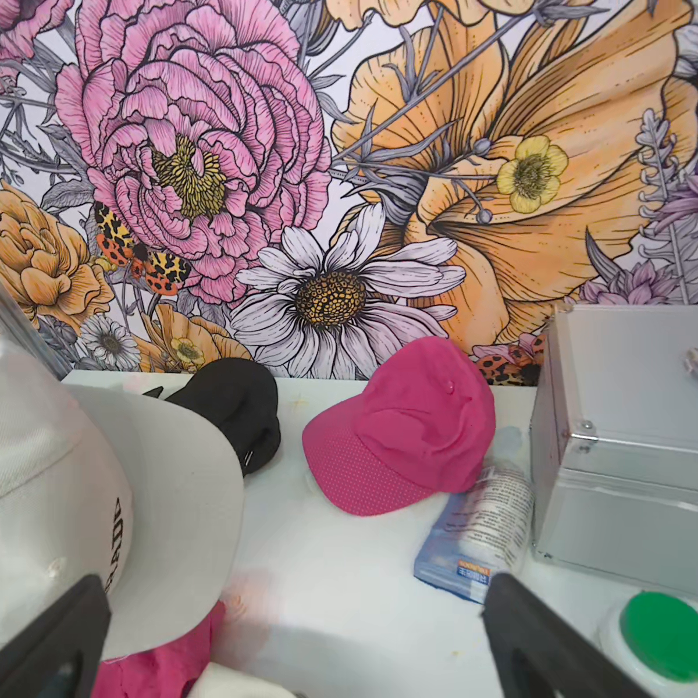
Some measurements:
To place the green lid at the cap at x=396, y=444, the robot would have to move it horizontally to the left in the image.
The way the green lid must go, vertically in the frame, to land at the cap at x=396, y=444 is up.
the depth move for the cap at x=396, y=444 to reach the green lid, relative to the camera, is closer
